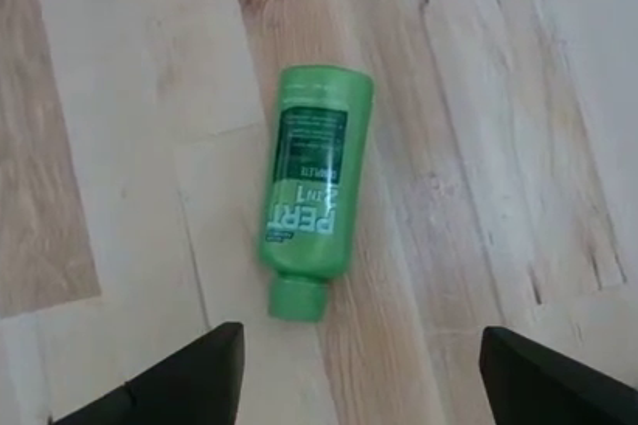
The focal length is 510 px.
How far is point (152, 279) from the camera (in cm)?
21.9
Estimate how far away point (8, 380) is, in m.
0.220
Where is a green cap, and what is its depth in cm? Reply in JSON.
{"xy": [300, 295], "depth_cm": 19.3}
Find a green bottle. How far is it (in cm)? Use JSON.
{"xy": [326, 93], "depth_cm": 19.2}
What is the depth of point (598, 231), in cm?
21.2
